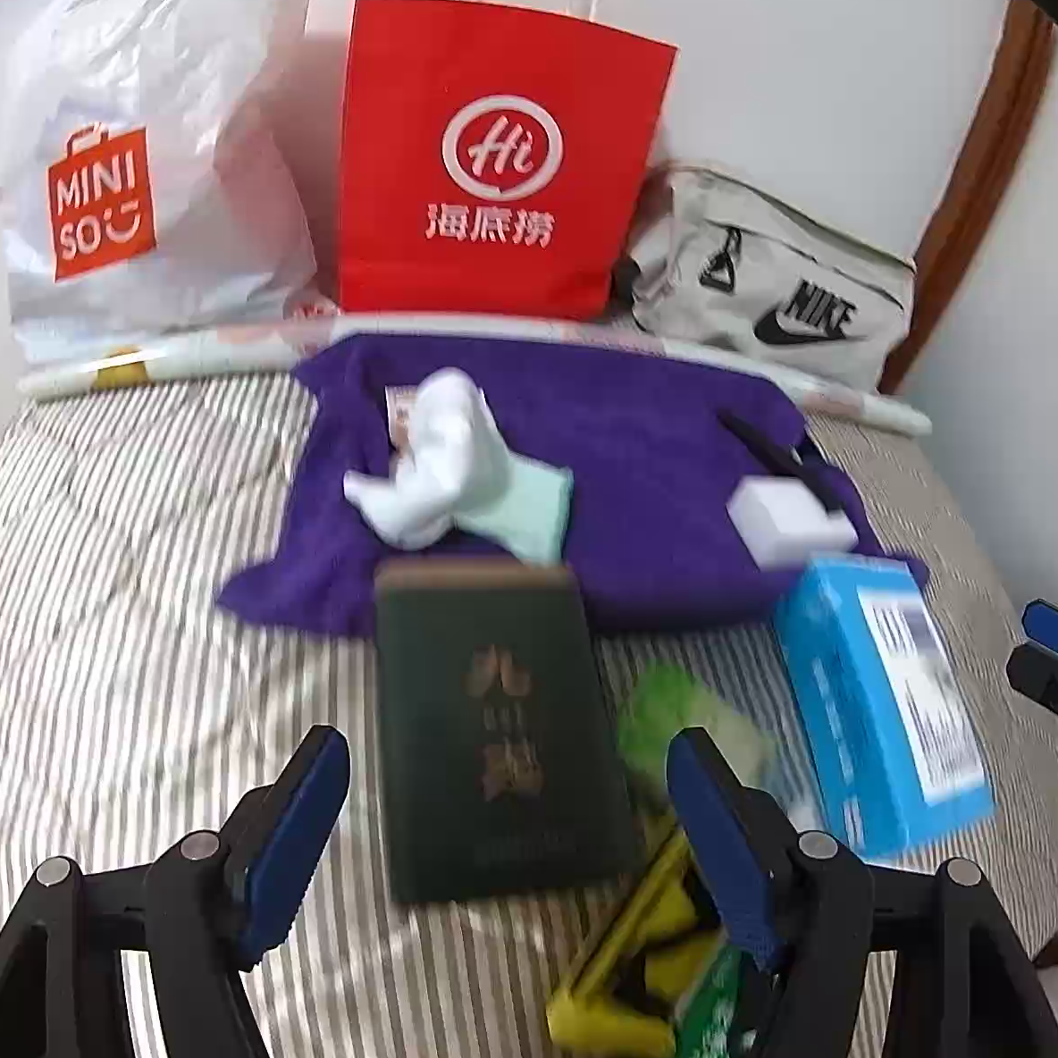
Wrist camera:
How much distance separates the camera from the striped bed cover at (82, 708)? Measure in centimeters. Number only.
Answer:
19.6
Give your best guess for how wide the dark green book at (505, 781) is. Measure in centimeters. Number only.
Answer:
7.4
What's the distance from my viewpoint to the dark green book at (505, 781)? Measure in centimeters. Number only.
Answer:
15.9
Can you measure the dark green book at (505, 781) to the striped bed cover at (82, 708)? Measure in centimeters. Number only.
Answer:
20.2
